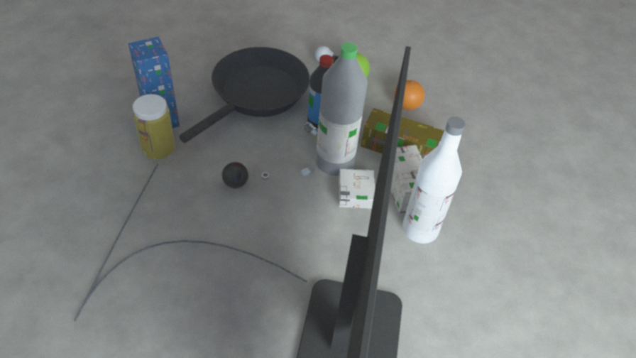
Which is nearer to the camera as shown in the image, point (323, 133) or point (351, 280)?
point (351, 280)

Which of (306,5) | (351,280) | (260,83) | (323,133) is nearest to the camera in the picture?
(351,280)

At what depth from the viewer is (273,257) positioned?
1.119 meters

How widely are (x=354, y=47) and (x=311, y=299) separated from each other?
0.472 m

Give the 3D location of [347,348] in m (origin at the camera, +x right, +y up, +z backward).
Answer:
(0.051, -0.294, -0.996)

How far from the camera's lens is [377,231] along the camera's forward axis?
63.6 centimetres

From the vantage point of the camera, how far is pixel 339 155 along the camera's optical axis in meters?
1.220

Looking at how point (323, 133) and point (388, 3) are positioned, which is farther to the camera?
point (388, 3)

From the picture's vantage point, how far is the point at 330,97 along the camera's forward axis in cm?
110.9

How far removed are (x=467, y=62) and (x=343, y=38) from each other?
0.348 m

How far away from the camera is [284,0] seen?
170.8 centimetres

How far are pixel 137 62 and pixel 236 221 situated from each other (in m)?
0.379

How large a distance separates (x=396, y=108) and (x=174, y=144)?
674 millimetres

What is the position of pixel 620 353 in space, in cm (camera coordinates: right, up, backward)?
(54.6, -31.4, -103.4)

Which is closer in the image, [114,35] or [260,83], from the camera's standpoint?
[260,83]

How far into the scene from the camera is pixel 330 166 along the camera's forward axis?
1248 mm

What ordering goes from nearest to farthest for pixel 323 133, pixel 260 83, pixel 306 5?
pixel 323 133 → pixel 260 83 → pixel 306 5

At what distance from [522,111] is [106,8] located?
46.06 inches

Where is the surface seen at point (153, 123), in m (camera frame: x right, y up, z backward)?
(-0.338, 0.113, -1.179)

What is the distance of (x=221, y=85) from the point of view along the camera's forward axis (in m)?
1.418

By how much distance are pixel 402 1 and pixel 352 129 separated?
750 millimetres

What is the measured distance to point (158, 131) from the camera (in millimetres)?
1198

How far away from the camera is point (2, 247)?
1.094 metres
